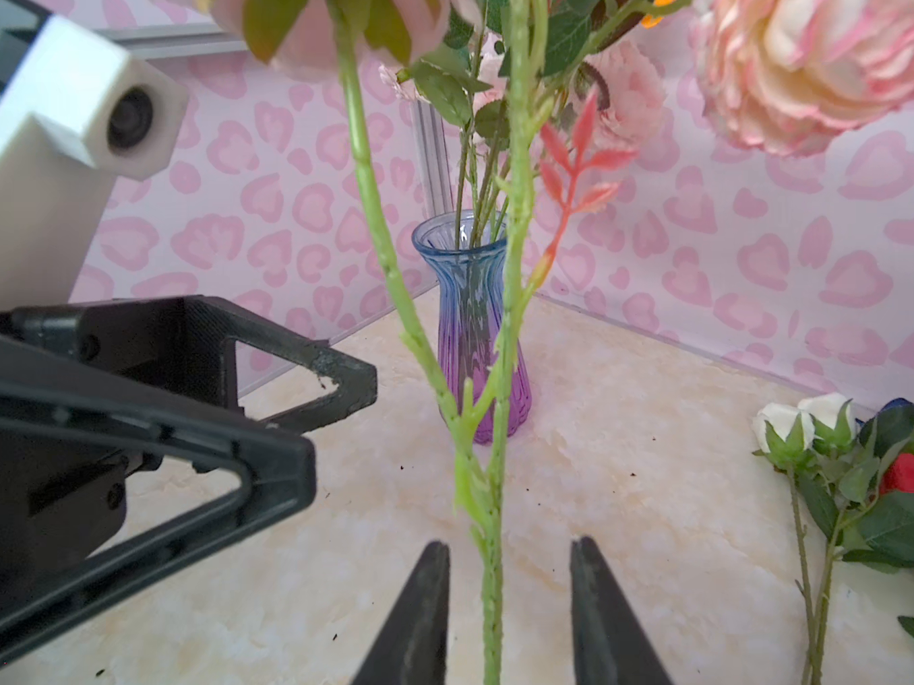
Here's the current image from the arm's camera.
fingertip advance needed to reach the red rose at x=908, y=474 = 21.1 cm.
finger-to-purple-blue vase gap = 31.6 cm.
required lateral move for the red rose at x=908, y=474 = Right.
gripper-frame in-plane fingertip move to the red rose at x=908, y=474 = Right: 33.7 cm, then down: 19.7 cm.
